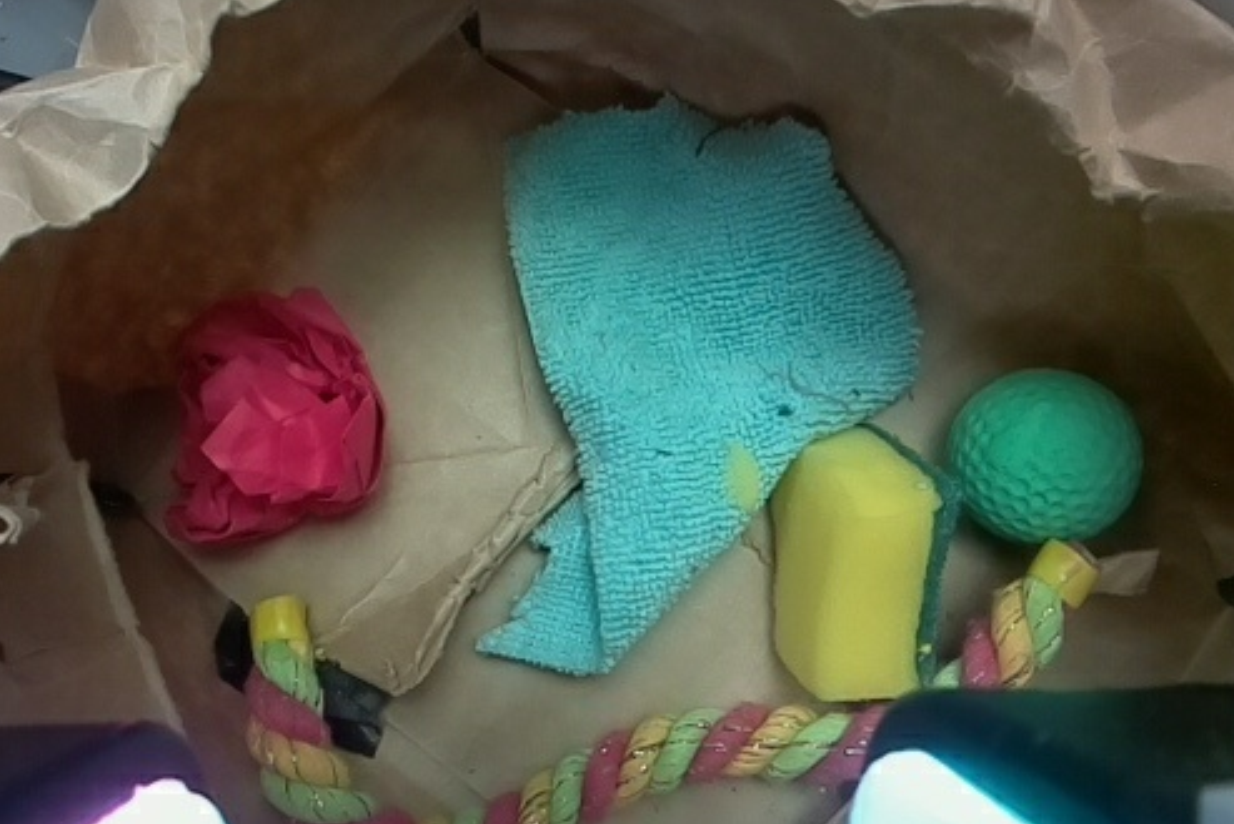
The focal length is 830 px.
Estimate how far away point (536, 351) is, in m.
0.210
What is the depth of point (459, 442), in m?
0.212
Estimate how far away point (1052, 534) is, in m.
0.173
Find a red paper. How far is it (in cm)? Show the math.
Location: (276, 419)
Edge pixels: (181, 419), (381, 419)
Apparent size = 381 - 181 = 200 px
True size ≈ 4.2 cm
Depth = focal length × true size / apparent size = 830 × 4.2 / 200 = 17.4 cm
